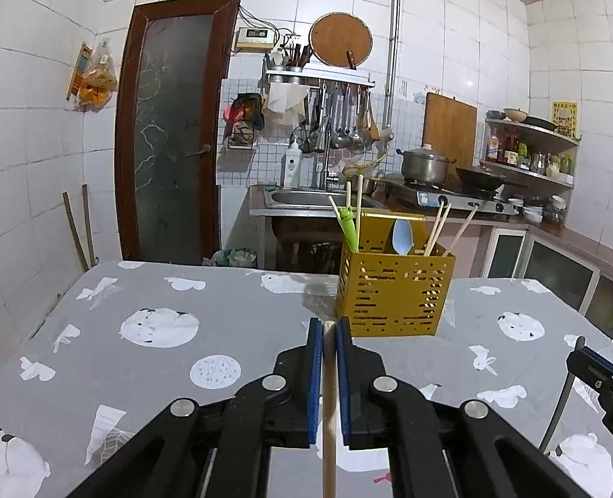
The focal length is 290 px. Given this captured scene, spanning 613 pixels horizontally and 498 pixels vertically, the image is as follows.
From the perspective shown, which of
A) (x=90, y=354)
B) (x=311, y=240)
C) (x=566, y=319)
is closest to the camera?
(x=90, y=354)

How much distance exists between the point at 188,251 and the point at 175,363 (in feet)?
4.849

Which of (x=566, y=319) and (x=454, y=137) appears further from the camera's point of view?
(x=454, y=137)

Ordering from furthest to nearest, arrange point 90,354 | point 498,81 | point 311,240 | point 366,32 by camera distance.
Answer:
point 498,81, point 366,32, point 311,240, point 90,354

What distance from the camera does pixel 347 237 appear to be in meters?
0.409

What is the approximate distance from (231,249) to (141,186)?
2.173 ft

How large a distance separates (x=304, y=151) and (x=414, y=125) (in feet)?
2.357

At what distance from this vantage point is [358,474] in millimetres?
199

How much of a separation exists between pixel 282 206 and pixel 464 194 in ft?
3.414

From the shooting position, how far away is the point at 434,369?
33.4 cm

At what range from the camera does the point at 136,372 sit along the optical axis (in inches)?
11.25

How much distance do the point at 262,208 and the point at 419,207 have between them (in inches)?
28.54

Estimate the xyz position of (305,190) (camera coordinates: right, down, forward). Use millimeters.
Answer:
(-8, -305, 1511)

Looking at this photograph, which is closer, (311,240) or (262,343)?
(262,343)

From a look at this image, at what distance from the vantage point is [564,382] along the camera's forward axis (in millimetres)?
269

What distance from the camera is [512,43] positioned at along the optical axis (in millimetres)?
1484

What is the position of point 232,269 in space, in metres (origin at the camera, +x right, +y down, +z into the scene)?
(-0.145, 0.040, 0.561)

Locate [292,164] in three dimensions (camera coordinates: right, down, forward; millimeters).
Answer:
(-76, -454, 1531)

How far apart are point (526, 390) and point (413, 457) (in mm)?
379

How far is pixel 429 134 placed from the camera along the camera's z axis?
1634 millimetres

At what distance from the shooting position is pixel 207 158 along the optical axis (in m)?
1.503

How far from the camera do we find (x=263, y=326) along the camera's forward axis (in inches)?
16.03

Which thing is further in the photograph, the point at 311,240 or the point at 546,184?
the point at 546,184
